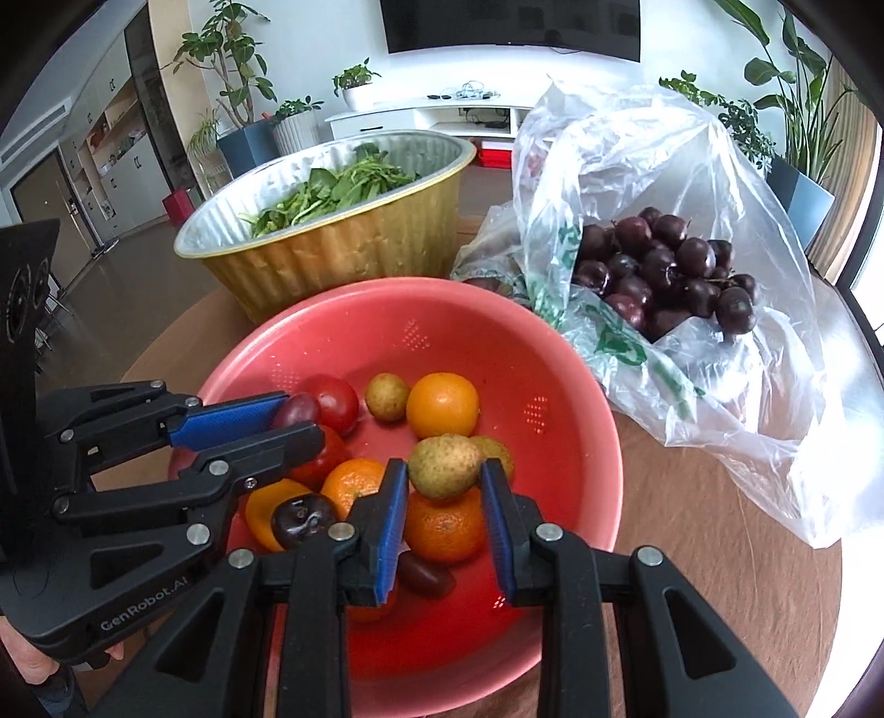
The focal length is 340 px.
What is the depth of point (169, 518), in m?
0.07
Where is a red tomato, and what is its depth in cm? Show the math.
Position in the image: (338, 402)
Edges: (322, 374), (349, 432)
Span in pixels = sqrt((349 - 322)^2 + (432 - 374)^2) = 64 px
Real span ≈ 3.5 cm
Distance from the camera = focal length * real span / span in pixels = 340 * 3.5 / 64 = 18.6 cm
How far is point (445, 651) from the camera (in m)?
0.09
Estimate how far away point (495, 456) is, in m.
0.15
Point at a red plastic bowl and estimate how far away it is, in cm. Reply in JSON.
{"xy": [434, 656], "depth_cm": 8.6}
